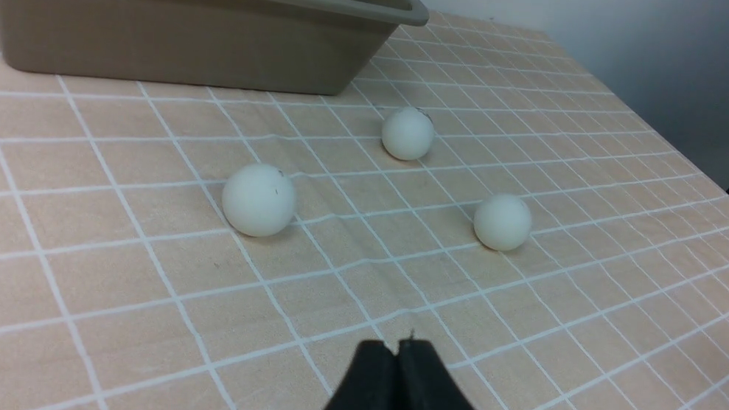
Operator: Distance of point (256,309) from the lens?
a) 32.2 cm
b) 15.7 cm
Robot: a)
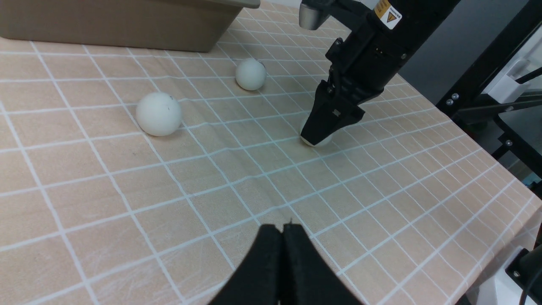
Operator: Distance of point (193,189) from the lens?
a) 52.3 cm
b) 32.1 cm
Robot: b)
